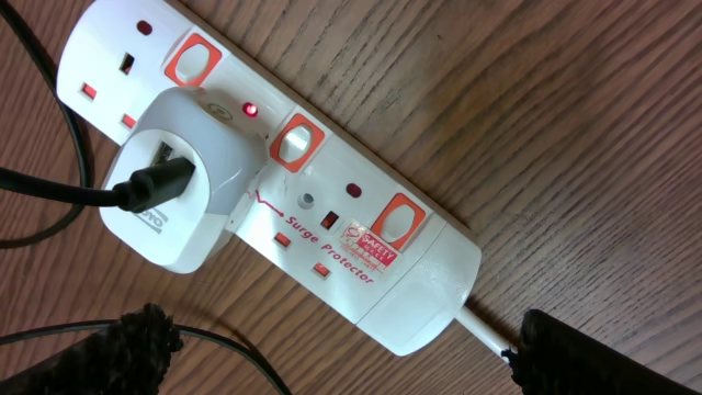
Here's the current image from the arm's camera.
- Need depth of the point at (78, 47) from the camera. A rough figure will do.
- Approximately 15 cm
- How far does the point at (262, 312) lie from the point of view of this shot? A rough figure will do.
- Approximately 21 cm
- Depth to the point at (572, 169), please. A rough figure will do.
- Approximately 15 cm
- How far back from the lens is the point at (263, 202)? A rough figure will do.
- Approximately 16 cm
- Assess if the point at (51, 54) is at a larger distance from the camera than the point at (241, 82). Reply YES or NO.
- YES
